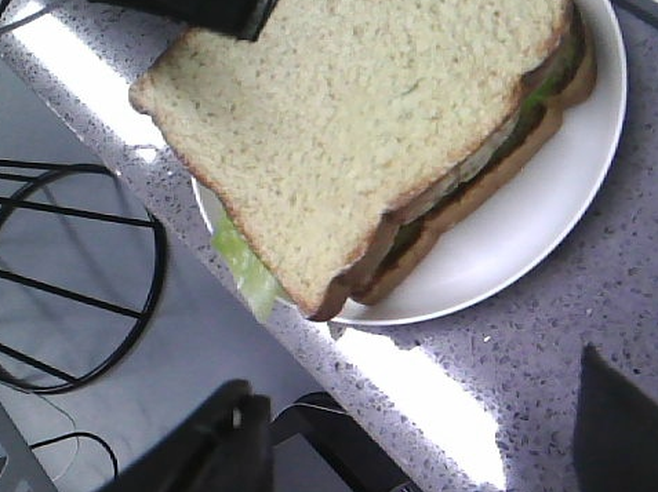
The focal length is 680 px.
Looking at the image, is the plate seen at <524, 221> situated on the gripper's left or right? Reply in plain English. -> It's right for the plate seen at <524, 221>.
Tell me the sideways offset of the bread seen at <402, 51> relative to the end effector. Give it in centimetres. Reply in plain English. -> For the bread seen at <402, 51>: 0.5 centimeters left.
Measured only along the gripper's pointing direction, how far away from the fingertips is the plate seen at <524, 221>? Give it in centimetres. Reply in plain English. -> Roughly 14.6 centimeters ahead of the tips.
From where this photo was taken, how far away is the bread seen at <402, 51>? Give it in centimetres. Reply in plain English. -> Looks like 22.5 centimeters.
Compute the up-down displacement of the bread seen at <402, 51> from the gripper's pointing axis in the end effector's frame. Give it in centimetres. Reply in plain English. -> Roughly 5.0 centimeters up.
